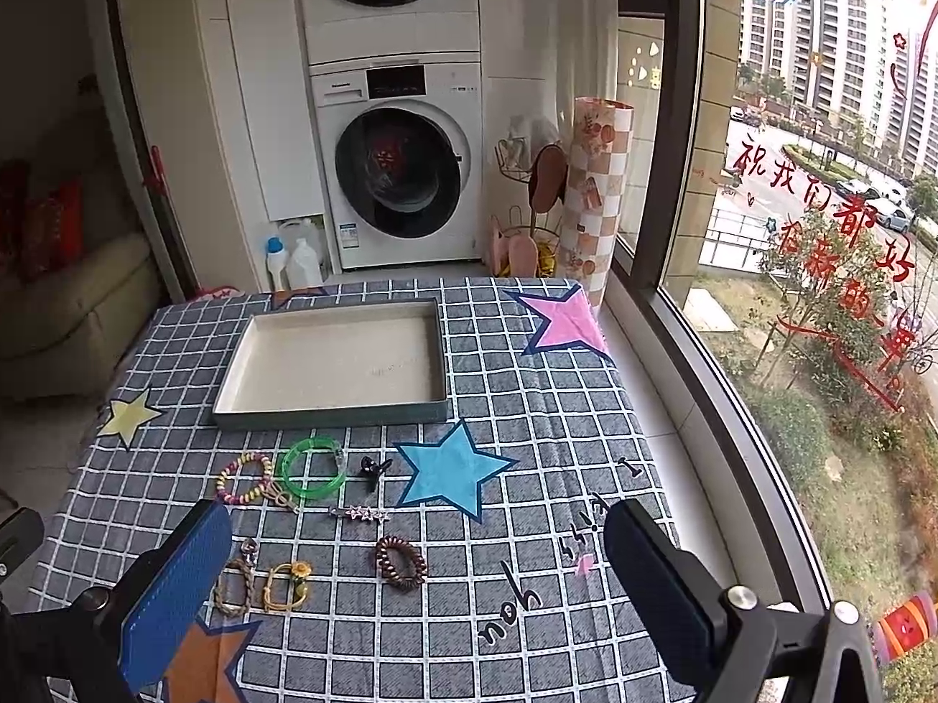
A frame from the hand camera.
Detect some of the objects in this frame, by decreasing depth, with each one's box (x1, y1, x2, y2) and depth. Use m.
1. white plastic bottle: [286, 236, 323, 290], 1.609 m
2. white plastic bottle: [266, 236, 289, 292], 1.601 m
3. white washing machine: [312, 55, 482, 269], 1.354 m
4. checkered rolled mat: [555, 98, 633, 310], 1.009 m
5. shallow rectangular tray: [212, 299, 448, 430], 0.602 m
6. colorful beaded bracelet: [216, 452, 291, 507], 0.470 m
7. yellow bracelet: [262, 561, 312, 613], 0.390 m
8. brown coiled hair tie: [375, 536, 427, 591], 0.386 m

